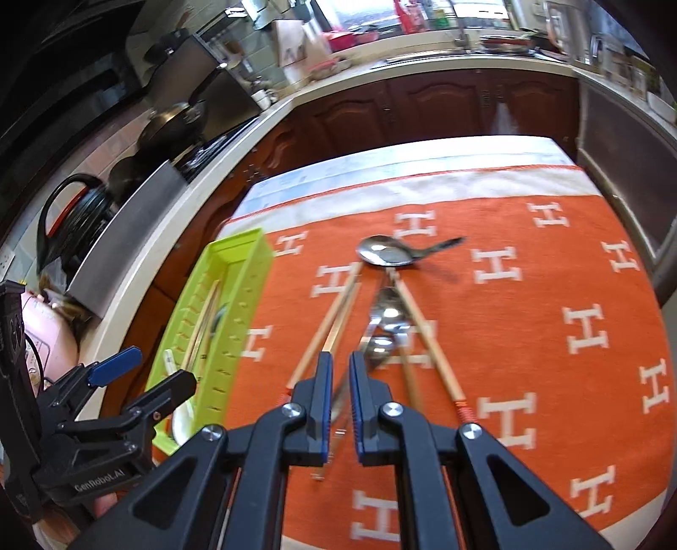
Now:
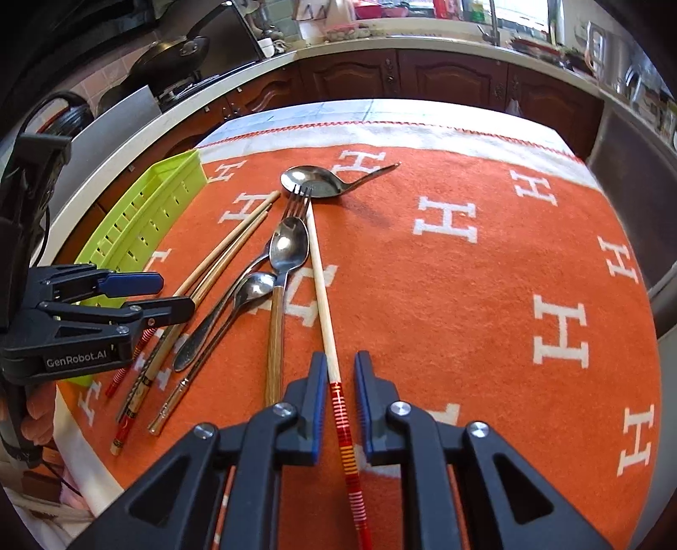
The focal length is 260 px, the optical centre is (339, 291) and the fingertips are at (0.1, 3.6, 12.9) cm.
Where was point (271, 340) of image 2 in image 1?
[408, 385]
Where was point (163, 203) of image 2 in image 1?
[240, 282]
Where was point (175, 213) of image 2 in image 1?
[256, 290]
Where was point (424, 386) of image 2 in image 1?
[510, 386]
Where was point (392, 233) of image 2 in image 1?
[463, 286]
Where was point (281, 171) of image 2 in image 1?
[351, 241]
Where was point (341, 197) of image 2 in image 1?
[416, 262]
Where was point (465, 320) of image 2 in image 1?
[526, 338]
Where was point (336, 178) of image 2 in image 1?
[407, 246]
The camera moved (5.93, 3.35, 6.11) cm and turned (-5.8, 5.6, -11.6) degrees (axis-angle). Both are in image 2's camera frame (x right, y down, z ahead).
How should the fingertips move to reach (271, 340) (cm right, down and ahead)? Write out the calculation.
In image 1: (408, 385)
Lens distortion: too large to triangulate
Depth ≈ 13.9 cm
Right of the camera ≈ -3.8 cm
Down from the camera ≈ 2.7 cm
Offset = (right, down, depth) - fingertips = (-3.8, 2.7, 13.9) - (0.1, 3.6, 12.9) = (-3.9, -0.9, 1.0) cm
Between the fingers? maybe
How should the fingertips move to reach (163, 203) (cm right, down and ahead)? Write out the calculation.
In image 1: (240, 282)
Lens distortion: too large to triangulate
Depth ≈ 22.0 cm
Right of the camera ≈ -19.0 cm
Down from the camera ≈ -9.5 cm
Offset = (right, down, depth) - fingertips = (-19.0, -9.5, 22.0) - (0.1, 3.6, 12.9) = (-19.1, -13.1, 9.1) cm
Between the fingers? no
